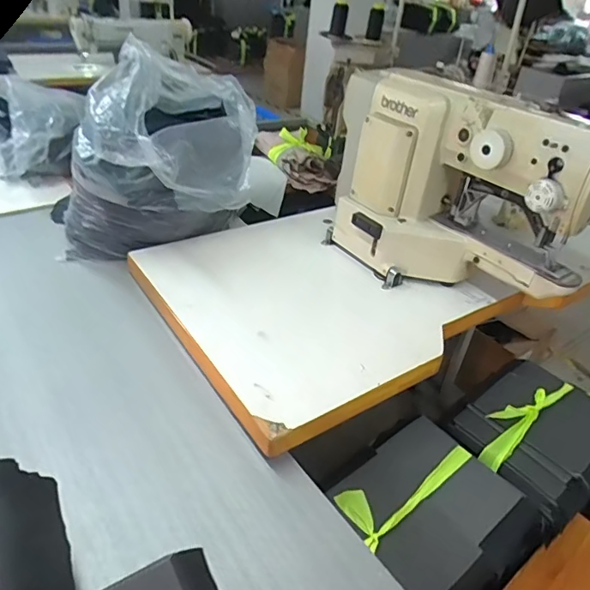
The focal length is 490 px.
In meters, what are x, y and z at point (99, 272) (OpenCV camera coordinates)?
(-0.424, -0.049, 1.054)

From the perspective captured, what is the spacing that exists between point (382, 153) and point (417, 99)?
11.4cm

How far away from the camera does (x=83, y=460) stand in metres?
0.69

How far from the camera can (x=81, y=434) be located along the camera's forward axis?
2.346 feet

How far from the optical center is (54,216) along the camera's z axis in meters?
1.21

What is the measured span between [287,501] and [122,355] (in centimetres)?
38.6

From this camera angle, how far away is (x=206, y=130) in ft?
3.30

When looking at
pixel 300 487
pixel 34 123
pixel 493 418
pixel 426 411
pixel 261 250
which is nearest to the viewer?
pixel 300 487

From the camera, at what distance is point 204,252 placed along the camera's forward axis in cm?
106.0

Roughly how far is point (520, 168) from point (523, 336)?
3.514 ft

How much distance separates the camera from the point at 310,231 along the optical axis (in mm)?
1192

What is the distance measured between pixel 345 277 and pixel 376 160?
0.26 m

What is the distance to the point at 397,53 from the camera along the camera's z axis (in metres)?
1.57

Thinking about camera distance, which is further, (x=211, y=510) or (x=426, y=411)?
(x=426, y=411)

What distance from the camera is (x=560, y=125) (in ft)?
2.50

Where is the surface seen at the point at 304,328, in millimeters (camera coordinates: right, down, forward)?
(17, 63, 908)

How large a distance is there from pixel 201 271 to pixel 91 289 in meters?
0.23

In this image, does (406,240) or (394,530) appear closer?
(394,530)

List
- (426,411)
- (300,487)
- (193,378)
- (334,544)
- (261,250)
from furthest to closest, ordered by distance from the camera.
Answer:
1. (426,411)
2. (261,250)
3. (193,378)
4. (300,487)
5. (334,544)

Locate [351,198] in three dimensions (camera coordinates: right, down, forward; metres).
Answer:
(0.124, -0.214, 1.074)

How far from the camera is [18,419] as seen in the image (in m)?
0.74

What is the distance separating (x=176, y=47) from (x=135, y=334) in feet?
6.99
